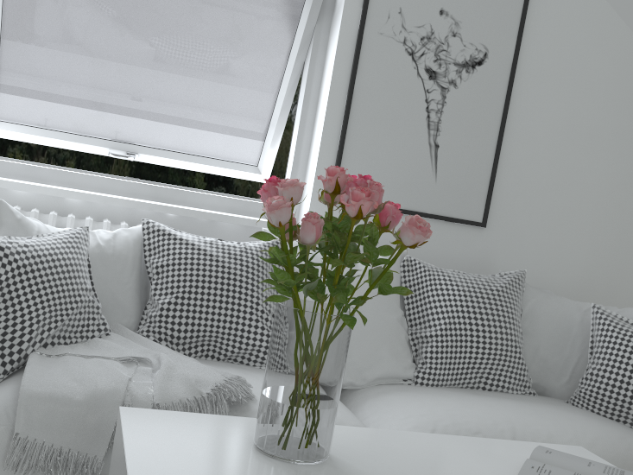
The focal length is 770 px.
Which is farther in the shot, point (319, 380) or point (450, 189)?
point (450, 189)

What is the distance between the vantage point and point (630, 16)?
11.2 ft

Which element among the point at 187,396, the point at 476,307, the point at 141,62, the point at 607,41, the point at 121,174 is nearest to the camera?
the point at 187,396

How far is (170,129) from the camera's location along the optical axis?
3.40 metres

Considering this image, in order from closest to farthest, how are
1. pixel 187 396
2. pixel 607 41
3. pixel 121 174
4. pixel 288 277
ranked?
pixel 288 277 < pixel 187 396 < pixel 607 41 < pixel 121 174

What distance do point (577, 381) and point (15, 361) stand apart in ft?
6.51

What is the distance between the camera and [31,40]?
121 inches

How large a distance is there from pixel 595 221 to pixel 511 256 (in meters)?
0.44

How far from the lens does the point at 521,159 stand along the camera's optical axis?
11.1 ft

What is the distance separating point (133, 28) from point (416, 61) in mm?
1168

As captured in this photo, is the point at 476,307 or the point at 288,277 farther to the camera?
the point at 476,307

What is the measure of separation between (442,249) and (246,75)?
1.13m

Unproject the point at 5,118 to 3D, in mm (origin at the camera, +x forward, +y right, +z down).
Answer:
(3247, -1333, -509)

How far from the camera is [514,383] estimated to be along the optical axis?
278cm

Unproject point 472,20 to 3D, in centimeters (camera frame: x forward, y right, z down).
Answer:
(325, 65, -90)

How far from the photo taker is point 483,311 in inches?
110

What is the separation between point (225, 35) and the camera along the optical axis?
320cm

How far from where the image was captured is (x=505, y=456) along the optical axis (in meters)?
1.82

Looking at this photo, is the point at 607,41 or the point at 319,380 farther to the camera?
the point at 607,41

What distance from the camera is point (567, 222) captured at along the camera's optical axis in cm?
349

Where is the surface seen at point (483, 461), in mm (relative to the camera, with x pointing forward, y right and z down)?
(1753, 380, 512)

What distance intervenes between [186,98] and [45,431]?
6.05 ft

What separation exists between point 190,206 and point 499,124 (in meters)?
1.36
